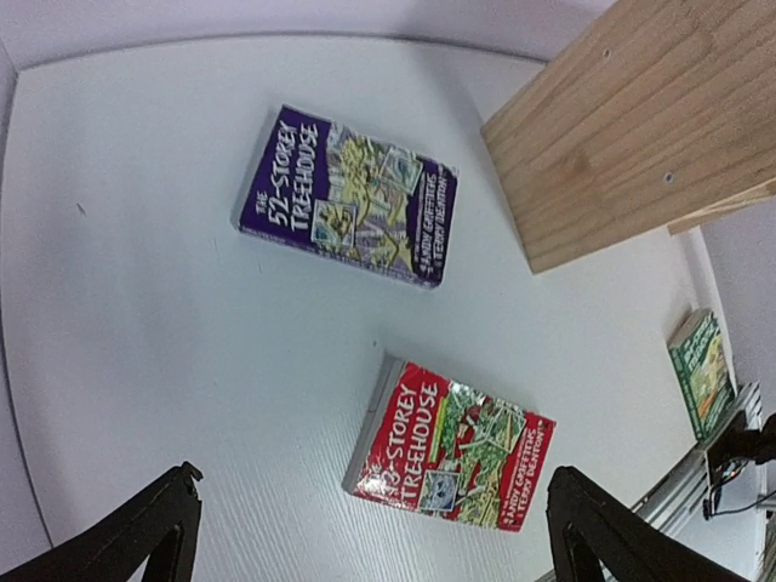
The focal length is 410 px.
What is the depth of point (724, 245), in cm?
66.4
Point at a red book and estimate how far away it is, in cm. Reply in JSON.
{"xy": [449, 451], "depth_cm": 35.9}
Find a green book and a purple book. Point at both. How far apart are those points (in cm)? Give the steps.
Green book: at (696, 351), depth ≈ 53.7 cm
Purple book: at (341, 194), depth ≈ 37.6 cm
Offset in the image plane ≈ 59.4 cm
Depth offset = 53.7 - 37.6 = 16.1 cm
Distance = sqrt(offset in the image plane^2 + depth offset^2) = sqrt(59.4^2 + 16.1^2) = 61.5 cm
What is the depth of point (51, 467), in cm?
24.7
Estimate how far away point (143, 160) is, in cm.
33.6
